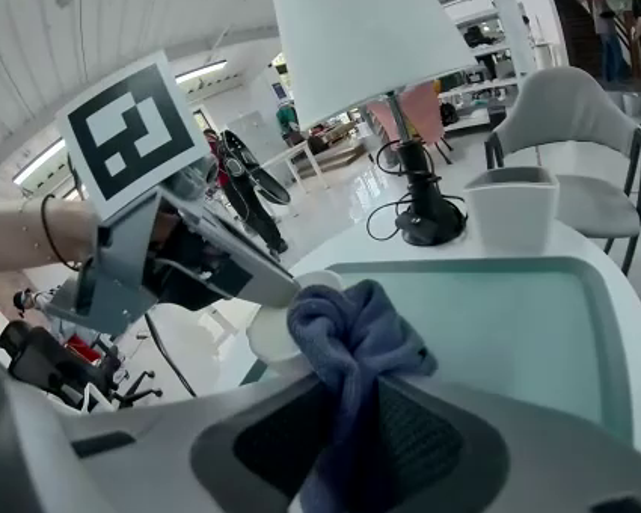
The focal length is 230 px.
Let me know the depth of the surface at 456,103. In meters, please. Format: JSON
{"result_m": 2.587}

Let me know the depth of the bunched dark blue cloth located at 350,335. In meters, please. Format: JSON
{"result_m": 0.105}

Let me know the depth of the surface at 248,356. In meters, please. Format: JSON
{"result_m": 0.288}

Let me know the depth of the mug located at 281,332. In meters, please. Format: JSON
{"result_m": 0.151}

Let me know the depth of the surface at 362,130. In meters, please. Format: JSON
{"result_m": 3.688}

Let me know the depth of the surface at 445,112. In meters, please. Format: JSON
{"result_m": 2.478}

